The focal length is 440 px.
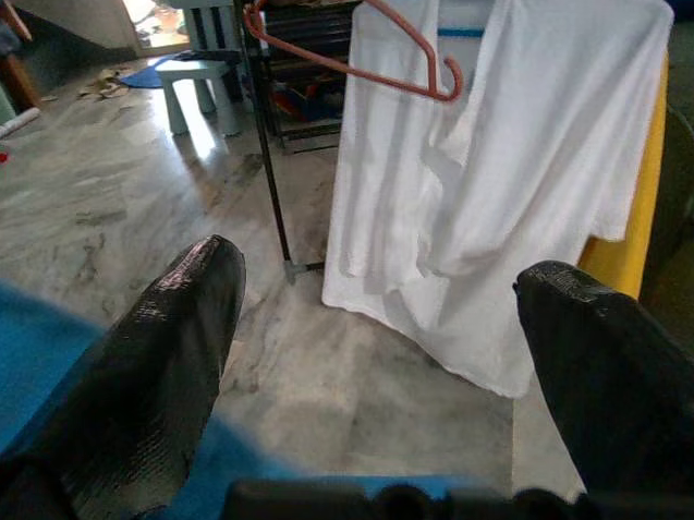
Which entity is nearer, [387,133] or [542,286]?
[542,286]

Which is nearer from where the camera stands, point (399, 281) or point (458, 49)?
point (458, 49)

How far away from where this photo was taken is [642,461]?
66 mm

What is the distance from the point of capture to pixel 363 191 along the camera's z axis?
0.725 metres

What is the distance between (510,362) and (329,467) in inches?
14.71

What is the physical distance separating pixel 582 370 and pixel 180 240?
1356 millimetres

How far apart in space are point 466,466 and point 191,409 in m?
0.834

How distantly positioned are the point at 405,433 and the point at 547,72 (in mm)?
652

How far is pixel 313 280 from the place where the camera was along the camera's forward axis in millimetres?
1160

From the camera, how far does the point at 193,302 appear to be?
0.074m

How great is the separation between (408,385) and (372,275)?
26.6 centimetres

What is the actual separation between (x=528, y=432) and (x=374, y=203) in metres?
0.518

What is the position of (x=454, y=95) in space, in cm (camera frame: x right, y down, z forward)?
(13.3, -20.2, 54.4)

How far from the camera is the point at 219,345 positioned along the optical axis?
88mm

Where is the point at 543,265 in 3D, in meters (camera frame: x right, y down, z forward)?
(0.044, 0.001, 0.100)

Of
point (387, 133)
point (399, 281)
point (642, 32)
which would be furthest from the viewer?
point (399, 281)

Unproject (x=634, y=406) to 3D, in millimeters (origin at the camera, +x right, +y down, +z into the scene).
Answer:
(43, 22, 66)

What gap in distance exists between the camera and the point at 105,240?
4.420 feet

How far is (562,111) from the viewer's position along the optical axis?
516mm

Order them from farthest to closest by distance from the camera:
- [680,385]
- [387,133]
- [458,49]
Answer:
[387,133]
[458,49]
[680,385]

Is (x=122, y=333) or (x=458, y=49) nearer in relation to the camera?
(x=122, y=333)

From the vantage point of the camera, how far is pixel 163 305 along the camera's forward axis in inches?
2.78

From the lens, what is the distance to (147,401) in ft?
0.200
